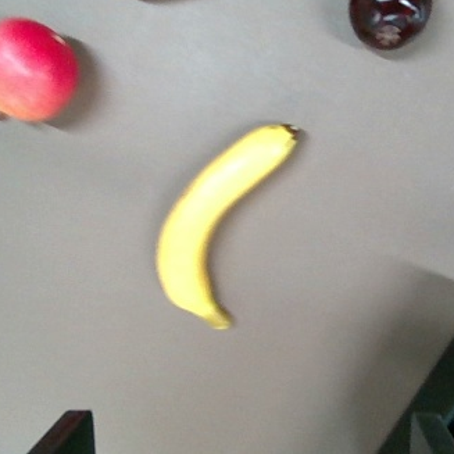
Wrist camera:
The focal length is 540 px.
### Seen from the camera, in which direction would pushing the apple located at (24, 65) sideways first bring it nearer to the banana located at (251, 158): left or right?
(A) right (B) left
A

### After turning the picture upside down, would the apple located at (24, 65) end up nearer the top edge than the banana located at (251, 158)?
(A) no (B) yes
A

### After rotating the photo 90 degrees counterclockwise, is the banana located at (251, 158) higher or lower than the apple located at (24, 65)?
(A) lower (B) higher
B

